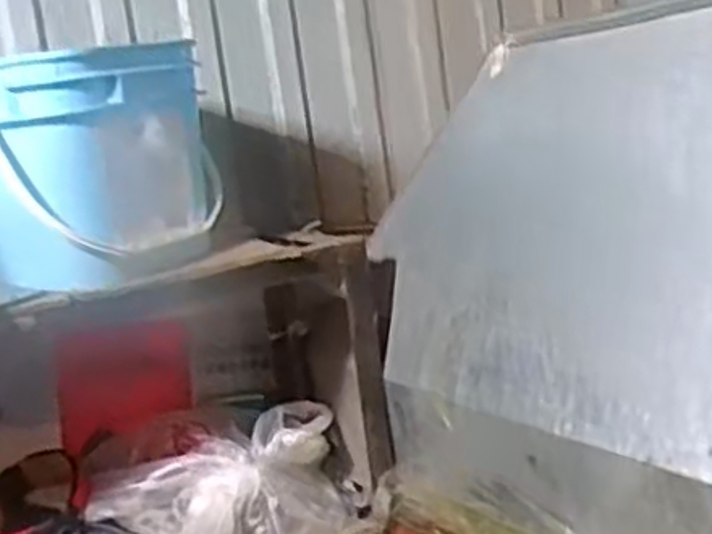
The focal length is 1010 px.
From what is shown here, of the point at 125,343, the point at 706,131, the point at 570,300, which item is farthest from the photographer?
the point at 125,343

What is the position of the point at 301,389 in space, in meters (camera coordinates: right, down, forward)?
(-0.065, 0.147, 1.217)

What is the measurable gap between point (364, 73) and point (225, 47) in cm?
18.7

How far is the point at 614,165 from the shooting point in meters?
0.809

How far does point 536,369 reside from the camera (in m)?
0.837

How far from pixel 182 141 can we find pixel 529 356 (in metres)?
0.394

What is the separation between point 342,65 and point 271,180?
7.04 inches

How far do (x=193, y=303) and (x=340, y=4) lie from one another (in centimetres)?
43.0

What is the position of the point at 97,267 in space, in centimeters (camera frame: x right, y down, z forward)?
(-29.6, 0.1, 115.8)

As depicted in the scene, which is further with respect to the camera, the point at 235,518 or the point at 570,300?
the point at 235,518

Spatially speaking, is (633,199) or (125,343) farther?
(125,343)

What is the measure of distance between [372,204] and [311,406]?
1.004 feet

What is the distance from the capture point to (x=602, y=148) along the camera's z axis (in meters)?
0.828

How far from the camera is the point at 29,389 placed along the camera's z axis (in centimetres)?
109.2

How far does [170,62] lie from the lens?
38.36 inches

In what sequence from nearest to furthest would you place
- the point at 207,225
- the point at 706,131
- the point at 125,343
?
the point at 706,131 < the point at 207,225 < the point at 125,343

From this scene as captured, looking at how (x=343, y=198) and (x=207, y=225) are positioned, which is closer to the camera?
(x=207, y=225)

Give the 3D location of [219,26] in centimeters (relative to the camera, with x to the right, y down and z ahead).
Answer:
(-16.8, -29.4, 124.0)

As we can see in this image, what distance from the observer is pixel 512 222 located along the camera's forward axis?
3.045 feet

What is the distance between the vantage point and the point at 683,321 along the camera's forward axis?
707 millimetres

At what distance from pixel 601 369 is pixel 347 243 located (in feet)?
1.106

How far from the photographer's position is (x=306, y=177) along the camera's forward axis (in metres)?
1.290

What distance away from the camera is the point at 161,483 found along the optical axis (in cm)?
101.3
